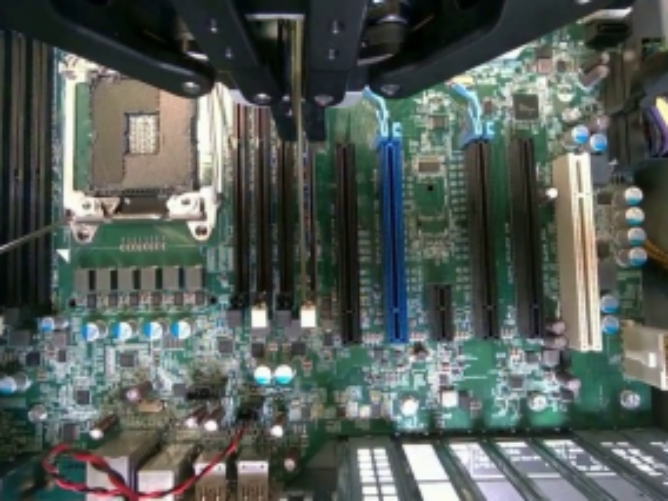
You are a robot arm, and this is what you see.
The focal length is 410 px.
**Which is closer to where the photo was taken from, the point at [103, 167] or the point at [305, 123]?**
The point at [305, 123] is the nearer one.

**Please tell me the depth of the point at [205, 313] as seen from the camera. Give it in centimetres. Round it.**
Close to 19 cm.

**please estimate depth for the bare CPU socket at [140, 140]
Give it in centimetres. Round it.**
Estimated at 19 cm.

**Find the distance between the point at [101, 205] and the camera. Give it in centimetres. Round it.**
Approximately 19 cm.

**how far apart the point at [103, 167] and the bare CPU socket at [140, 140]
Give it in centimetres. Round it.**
Somewhere around 2 cm.

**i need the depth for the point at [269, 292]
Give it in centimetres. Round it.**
Close to 19 cm.

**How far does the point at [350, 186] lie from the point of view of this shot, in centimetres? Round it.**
About 19 cm.

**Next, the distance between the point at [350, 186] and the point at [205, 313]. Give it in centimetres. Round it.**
It's about 9 cm.

